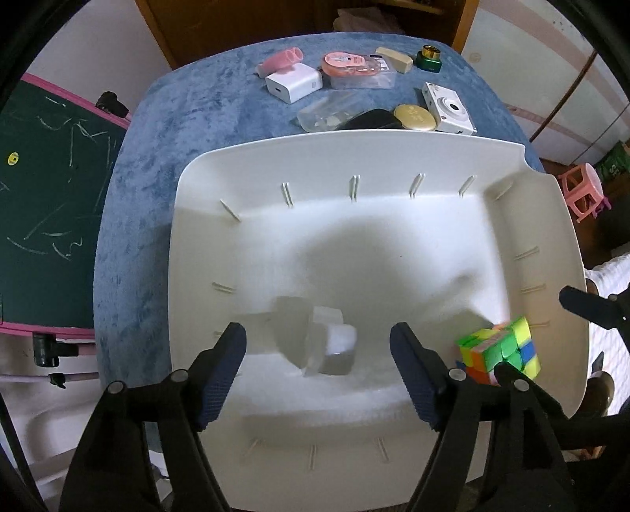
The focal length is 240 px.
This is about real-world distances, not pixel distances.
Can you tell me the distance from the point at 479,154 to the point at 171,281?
0.25 m

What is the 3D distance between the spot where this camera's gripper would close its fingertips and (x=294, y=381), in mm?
85

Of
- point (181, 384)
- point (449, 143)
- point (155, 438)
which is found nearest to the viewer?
point (181, 384)

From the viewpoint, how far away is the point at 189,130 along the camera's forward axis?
0.854 feet

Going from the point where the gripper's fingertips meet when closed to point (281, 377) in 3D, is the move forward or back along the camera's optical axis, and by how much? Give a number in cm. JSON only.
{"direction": "forward", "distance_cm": 5.6}

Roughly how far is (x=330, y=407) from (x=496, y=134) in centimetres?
39.5

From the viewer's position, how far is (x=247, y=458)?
0.15m

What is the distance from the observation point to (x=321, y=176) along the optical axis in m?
0.18

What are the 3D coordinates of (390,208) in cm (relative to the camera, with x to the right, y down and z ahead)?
(7.0, -5.1, 21.6)

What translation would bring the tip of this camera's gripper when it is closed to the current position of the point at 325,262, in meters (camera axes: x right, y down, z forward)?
(0.008, -0.036, 0.077)

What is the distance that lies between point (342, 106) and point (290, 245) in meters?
0.19

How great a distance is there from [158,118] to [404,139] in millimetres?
372

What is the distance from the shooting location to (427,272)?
0.657 ft

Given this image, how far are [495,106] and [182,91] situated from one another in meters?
0.53

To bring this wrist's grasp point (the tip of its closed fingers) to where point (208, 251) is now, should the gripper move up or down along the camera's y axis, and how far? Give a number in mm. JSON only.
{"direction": "up", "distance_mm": 44}

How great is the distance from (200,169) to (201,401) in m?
0.15

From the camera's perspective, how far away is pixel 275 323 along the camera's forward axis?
0.20 meters

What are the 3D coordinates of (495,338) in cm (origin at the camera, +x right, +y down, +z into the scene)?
(13.6, 5.7, 14.1)

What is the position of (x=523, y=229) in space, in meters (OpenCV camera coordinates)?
(0.215, -0.036, 0.181)

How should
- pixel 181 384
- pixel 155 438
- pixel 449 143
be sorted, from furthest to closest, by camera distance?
pixel 155 438, pixel 449 143, pixel 181 384

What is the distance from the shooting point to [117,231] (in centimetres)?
23.3

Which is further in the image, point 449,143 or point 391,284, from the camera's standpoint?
point 391,284

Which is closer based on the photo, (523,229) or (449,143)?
(449,143)

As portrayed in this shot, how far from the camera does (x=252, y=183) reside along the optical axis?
182 millimetres

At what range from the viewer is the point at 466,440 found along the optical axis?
4.3 cm

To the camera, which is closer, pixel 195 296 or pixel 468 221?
pixel 195 296

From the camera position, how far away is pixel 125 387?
0.06 metres
